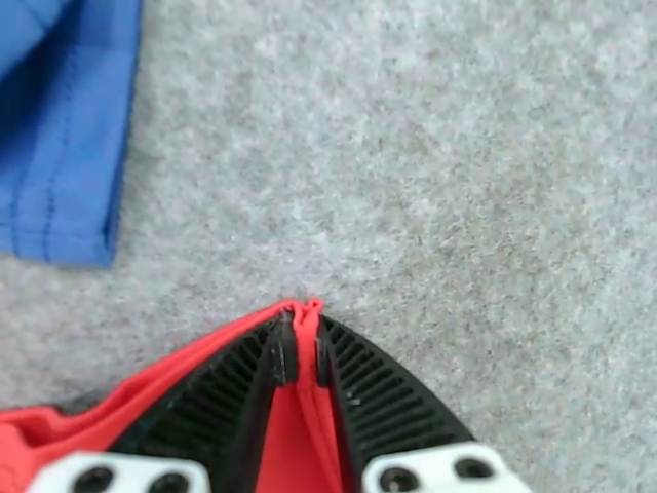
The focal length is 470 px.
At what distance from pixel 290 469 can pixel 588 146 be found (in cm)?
12.3

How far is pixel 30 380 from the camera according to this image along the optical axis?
112 mm

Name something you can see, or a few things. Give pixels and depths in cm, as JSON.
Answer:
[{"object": "red shirt", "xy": [292, 431], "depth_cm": 12.4}, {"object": "blue shirt", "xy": [61, 123], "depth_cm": 9.8}]

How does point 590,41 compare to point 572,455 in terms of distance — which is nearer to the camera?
point 590,41

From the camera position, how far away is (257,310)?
12.2cm

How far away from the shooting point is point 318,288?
0.124 meters

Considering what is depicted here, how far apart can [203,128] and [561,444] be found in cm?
15.0

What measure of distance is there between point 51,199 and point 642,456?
0.670ft

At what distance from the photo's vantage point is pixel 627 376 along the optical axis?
0.157 meters

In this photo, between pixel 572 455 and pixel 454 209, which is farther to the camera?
pixel 572 455

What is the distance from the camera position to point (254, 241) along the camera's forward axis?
0.387ft

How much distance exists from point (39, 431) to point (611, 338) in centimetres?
16.6

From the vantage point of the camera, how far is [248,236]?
0.385 feet

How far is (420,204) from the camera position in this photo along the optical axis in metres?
0.126

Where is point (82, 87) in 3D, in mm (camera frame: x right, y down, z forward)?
(-49, -32, 97)

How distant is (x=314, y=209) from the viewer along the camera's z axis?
0.120 m

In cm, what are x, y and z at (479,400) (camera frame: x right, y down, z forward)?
(5.0, 4.8, 14.4)

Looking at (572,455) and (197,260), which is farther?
(572,455)
